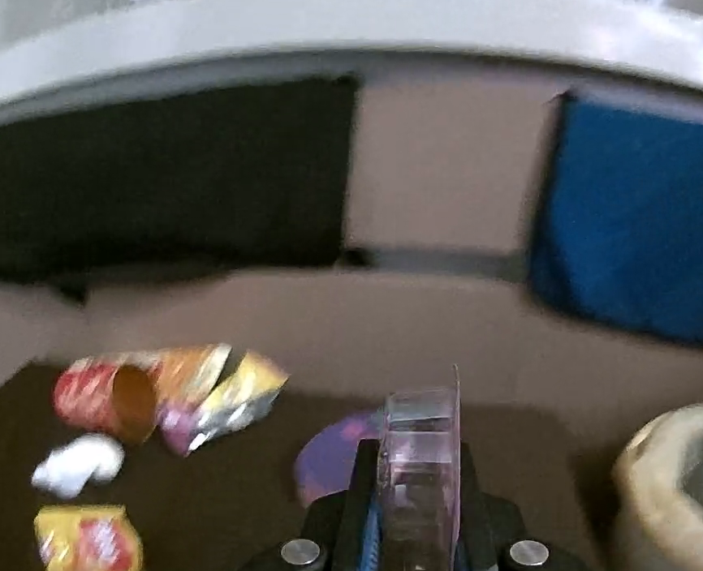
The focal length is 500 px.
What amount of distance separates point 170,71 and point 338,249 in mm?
212

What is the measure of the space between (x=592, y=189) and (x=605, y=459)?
0.924ft

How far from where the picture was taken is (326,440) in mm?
350

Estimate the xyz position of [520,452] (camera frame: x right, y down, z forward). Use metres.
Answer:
(0.136, 0.136, 0.372)

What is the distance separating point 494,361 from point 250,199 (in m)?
0.249

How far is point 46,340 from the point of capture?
514mm

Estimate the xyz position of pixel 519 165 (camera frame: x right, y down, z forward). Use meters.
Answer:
(0.126, -0.093, 0.358)

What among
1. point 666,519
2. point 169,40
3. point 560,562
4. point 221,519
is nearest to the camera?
point 560,562

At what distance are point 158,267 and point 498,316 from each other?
30.2cm

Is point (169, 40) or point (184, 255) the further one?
point (184, 255)

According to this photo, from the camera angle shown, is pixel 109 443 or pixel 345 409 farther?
pixel 345 409

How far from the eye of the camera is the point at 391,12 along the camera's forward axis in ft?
1.014

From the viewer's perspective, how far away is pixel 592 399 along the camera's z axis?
1.378 ft

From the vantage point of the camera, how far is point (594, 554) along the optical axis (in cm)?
26.7

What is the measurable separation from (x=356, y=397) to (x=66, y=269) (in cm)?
31.5

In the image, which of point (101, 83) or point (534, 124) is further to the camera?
point (101, 83)

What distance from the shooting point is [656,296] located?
0.365m

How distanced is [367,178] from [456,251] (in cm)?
9.4

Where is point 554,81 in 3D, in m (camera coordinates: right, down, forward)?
(0.147, -0.157, 0.331)

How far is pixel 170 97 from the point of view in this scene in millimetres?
377

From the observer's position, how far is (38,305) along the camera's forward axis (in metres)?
0.496

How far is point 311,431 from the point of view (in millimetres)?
406

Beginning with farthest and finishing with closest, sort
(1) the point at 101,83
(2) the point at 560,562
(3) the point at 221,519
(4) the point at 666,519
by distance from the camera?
(1) the point at 101,83, (3) the point at 221,519, (4) the point at 666,519, (2) the point at 560,562
